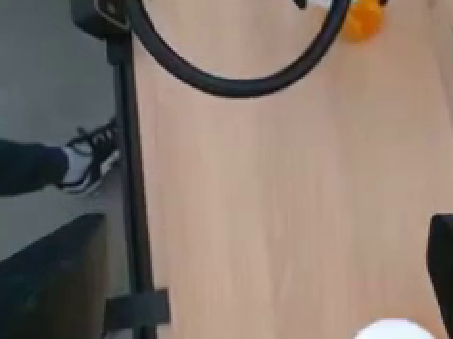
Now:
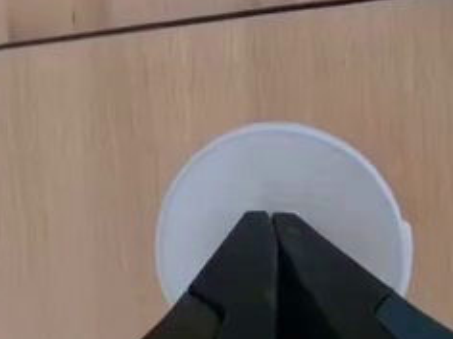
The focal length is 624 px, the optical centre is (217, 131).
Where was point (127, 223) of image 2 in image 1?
[276, 35]
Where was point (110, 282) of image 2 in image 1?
[270, 56]
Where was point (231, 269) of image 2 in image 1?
on the gripper
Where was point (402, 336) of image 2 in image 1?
on the gripper
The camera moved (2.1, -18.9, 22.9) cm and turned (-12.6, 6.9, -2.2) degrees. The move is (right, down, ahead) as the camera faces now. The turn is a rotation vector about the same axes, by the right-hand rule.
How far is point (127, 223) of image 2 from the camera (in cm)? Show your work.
Same point in image 1: (276, 35)
Lens distortion: small
Without the rotation = (276, 35) rotated by (12.6, -6.9, 2.2) degrees = (208, -111)
Parallax in y = -111 - 223 = -334 px
Pixels from centre = -111 - 131 = -242 px
Depth = (focal length * move down - pixels from centre * move ahead) / parallax = (624 * (-18.9) - (-242) * 22.9) / (-334) = (-11793.6 - (-5541.8)) / (-334) = -6251.8 / (-334) = 18.7 cm
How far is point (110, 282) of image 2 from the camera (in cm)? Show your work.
Same point in image 1: (270, 56)
Lens distortion: small
Without the rotation = (270, 56) rotated by (12.6, -6.9, 2.2) degrees = (201, -88)
Parallax in y = -88 - 282 = -370 px
Pixels from centre = -88 - 131 = -219 px
Depth = (focal length * move down - pixels from centre * move ahead) / parallax = (624 * (-18.9) - (-219) * 22.9) / (-370) = (-11793.6 - (-5015.1)) / (-370) = -6778.5 / (-370) = 18.3 cm
